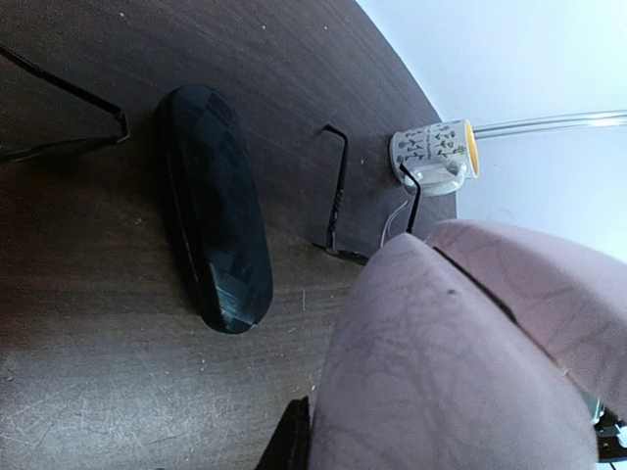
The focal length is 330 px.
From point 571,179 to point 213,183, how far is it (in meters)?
0.90

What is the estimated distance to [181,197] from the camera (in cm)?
16.9

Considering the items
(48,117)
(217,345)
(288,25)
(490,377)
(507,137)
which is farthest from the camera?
(507,137)

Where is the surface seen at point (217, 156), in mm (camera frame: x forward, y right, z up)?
(181, -60, 52)

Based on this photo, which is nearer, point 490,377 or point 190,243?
point 490,377

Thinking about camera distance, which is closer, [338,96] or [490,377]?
[490,377]

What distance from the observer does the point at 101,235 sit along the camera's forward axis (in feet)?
0.51

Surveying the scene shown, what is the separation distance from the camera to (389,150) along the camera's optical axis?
469 mm

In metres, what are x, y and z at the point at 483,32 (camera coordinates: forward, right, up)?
(0.487, 0.308, 0.404)

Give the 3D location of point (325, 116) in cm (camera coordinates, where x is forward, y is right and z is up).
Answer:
(33.8, 0.4, 13.9)

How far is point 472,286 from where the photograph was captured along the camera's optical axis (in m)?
0.08

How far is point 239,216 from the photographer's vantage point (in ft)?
0.63

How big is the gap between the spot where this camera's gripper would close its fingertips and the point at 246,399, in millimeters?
165

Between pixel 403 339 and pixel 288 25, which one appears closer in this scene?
pixel 403 339

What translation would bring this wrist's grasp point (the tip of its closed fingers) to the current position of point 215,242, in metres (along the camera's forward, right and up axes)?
(0.084, -0.061, 0.054)

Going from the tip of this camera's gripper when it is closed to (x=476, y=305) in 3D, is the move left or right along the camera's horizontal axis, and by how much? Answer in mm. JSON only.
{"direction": "right", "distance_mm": 36}

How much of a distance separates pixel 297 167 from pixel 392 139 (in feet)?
0.77

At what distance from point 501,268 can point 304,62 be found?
0.31 metres

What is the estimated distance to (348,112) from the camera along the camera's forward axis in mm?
378

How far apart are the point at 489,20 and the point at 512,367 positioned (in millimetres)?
645

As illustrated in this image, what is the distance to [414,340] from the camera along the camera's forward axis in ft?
0.22

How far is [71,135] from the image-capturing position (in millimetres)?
138

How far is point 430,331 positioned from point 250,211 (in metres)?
0.16

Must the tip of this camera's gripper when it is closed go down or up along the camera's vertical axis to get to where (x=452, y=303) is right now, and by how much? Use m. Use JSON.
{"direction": "up", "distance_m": 0.039}

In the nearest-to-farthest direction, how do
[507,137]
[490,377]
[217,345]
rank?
[490,377] < [217,345] < [507,137]

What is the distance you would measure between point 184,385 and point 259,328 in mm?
76

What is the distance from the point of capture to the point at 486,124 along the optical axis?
81.2 cm
